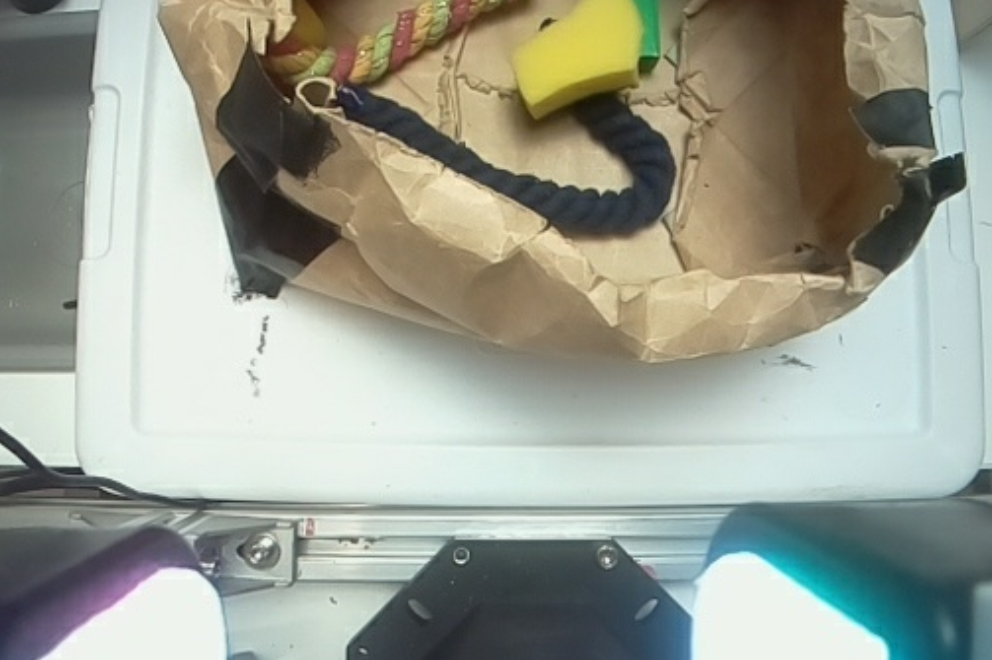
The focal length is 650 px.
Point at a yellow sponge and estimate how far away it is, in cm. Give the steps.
Location: (582, 56)
Endpoints: (513, 66), (642, 22)
Apparent span = √((642 - 513)² + (66 - 22)²) = 136 px
Actual span ≈ 5.7 cm
Depth = focal length · actual span / apparent span = 650 · 5.7 / 136 = 27.2 cm
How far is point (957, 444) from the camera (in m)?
0.287
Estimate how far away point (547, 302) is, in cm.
18.3
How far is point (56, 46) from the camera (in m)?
0.325
